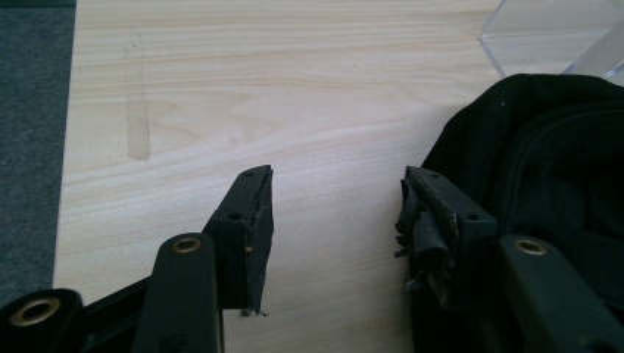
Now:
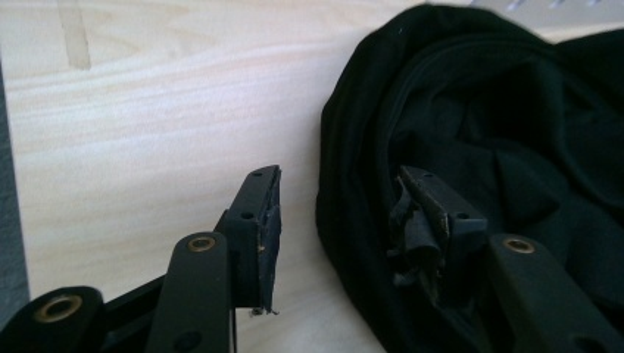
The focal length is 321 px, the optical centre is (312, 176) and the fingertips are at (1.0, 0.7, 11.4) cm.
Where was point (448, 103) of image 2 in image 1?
[562, 187]
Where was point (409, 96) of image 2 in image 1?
[522, 177]
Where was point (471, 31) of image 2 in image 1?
[578, 101]
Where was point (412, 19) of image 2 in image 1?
[512, 91]
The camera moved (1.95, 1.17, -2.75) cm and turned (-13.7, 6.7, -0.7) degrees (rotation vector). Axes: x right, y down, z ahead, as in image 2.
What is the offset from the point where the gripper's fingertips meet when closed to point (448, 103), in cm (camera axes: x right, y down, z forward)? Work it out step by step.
In image 1: (562, 187)
Lens distortion: small
Without the rotation = (562, 187) rotated by (13.7, -6.7, 0.7) degrees = (511, 114)
Disparity in x = 511 - 448 = 63 px
Pixels from centre = 511 - 312 = 199 px
Depth = (focal length * move right - pixels from centre * move ahead) / disparity = (321 * 1.95 - 199 * (-2.75)) / 63 = (625.95 - (-547.25)) / 63 = 1173.2 / 63 = 18.6 cm
Right of the camera = (x - centre x) * depth / focal length = (448 - 312) * 18.6 / 321 = 7.9 cm
Down from the camera = (y - centre y) * depth / focal length = (103 - 176) * 18.6 / 321 = -4.2 cm
From the fingertips = (right, down, depth) - fingertips = (7.9, -4.2, 18.6) - (1.0, 0.7, 11.4) = (6.9, -4.9, 7.2) cm
Between the fingers? no
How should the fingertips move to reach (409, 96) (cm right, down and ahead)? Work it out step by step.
In image 1: (522, 177)
Lens distortion: small
Without the rotation = (522, 177) rotated by (13.7, -6.7, 0.7) degrees = (477, 104)
Disparity in x = 477 - 409 = 68 px
Pixels from centre = 477 - 312 = 165 px
Depth = (focal length * move right - pixels from centre * move ahead) / disparity = (321 * 1.95 - 165 * (-2.75)) / 68 = (625.95 - (-453.75)) / 68 = 1079.7 / 68 = 15.9 cm
Right of the camera = (x - centre x) * depth / focal length = (409 - 312) * 15.9 / 321 = 4.8 cm
Down from the camera = (y - centre y) * depth / focal length = (96 - 176) * 15.9 / 321 = -4.0 cm
From the fingertips = (right, down, depth) - fingertips = (4.8, -4.0, 15.9) - (1.0, 0.7, 11.4) = (3.8, -4.7, 4.5) cm
Between the fingers? no
